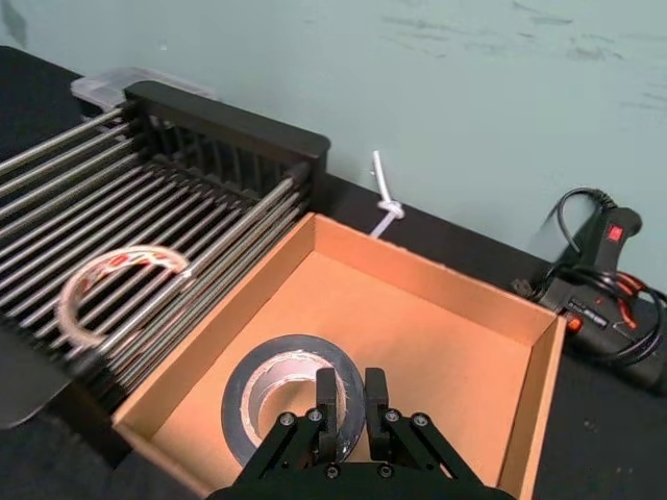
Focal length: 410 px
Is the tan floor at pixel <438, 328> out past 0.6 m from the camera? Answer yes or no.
No
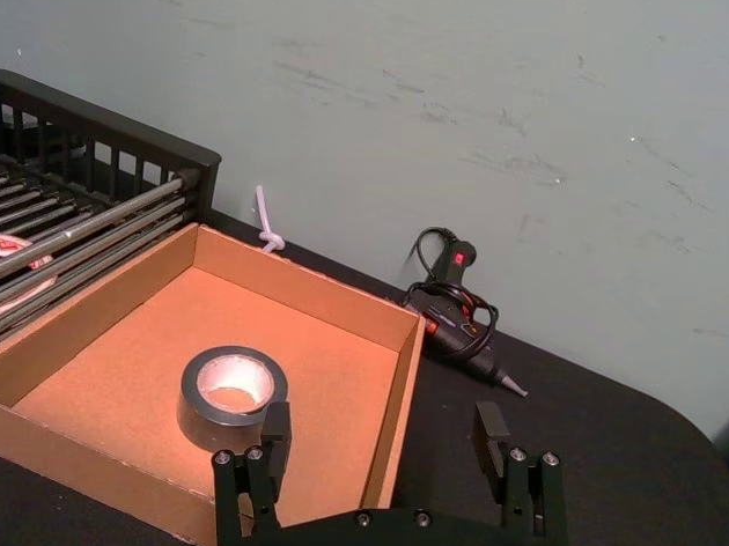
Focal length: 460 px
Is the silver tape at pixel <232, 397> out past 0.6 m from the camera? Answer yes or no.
No
